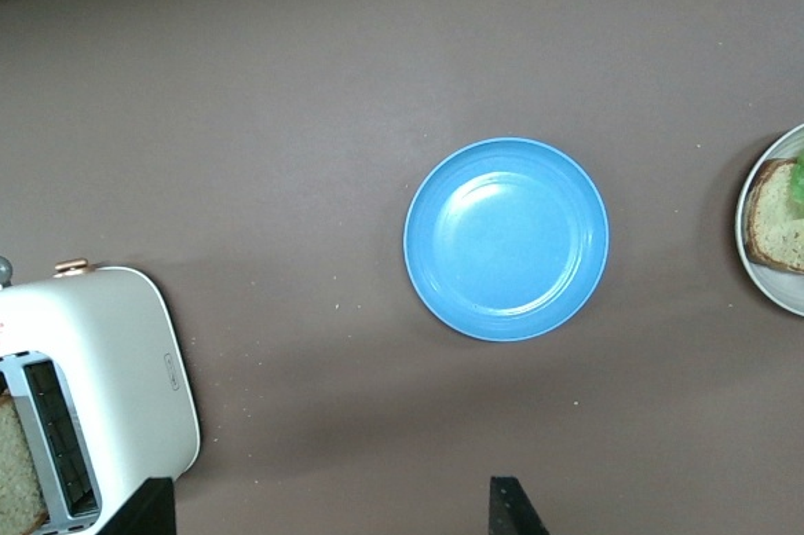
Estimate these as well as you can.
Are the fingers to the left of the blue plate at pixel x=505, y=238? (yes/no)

Yes

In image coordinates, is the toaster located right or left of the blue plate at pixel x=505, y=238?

Left

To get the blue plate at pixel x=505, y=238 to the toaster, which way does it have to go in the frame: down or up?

Down

